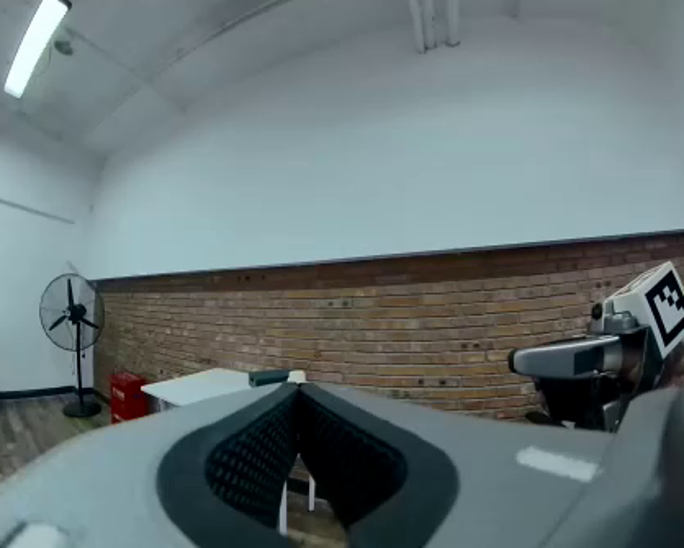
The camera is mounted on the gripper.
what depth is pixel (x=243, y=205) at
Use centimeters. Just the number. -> 146.6
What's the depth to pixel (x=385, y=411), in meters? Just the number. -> 0.082
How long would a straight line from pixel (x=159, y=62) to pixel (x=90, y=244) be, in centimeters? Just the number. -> 227.4
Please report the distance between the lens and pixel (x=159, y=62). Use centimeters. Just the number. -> 131.4
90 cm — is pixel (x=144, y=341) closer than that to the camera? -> No.
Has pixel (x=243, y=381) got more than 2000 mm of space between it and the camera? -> No.
